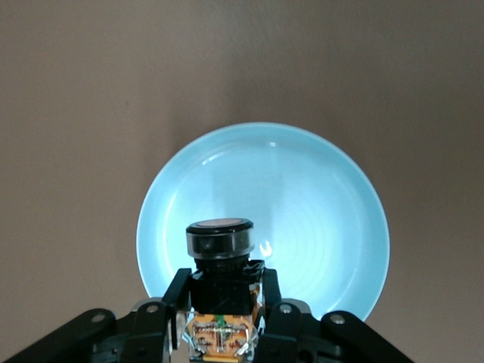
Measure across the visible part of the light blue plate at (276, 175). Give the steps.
True size ≈ 18.0 cm
Edge pixels: (144, 201), (387, 231)
Apparent size = √((387 - 144)² + (231 - 201)²) = 245 px
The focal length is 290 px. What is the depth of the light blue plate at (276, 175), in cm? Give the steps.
Depth = focal length × true size / apparent size = 290 × 18.0 / 245 = 21.3 cm
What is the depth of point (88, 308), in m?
0.25
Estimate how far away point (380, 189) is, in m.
0.22
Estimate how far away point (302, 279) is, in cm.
22.7
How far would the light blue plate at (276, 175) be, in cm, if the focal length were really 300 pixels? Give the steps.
Depth = focal length × true size / apparent size = 300 × 18.0 / 245 = 22.0 cm
